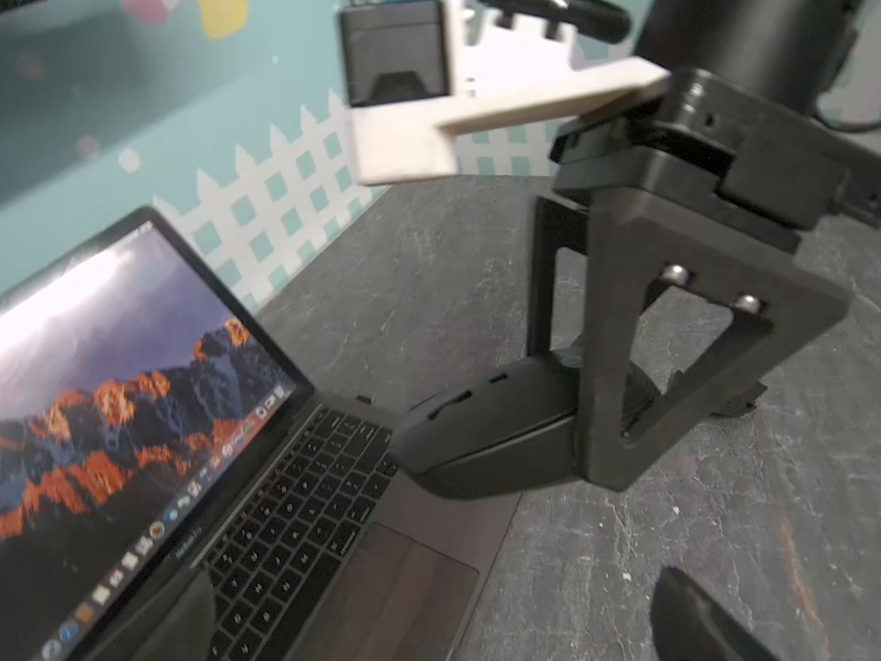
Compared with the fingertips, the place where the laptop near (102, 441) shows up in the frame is higher.
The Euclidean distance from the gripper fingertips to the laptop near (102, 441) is 339 millimetres.
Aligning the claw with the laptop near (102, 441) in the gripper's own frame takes 229 millimetres to the left and 137 millimetres down.
